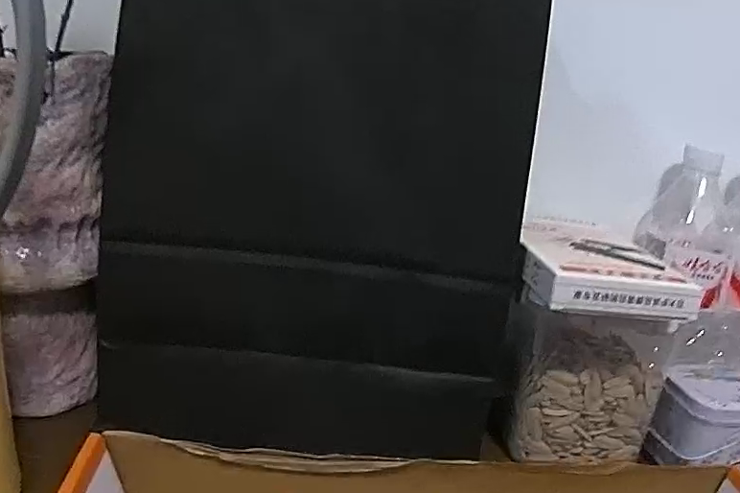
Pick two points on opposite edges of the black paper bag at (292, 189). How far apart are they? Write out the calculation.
True size ≈ 25.5 cm
Edges: (104, 167), (522, 218)
Size in pixels = √((522 − 104)² + (218 − 167)²) = 421 px
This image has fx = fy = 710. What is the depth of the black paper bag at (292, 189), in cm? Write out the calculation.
Distance = focal length × true size / size in pixels = 710 × 25.5 / 421 = 43.0 cm
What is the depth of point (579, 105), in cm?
51.0
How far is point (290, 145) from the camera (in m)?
0.406
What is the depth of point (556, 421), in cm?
46.5
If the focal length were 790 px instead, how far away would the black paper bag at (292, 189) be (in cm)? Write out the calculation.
Distance = focal length × true size / size in pixels = 790 × 25.5 / 421 = 47.9 cm
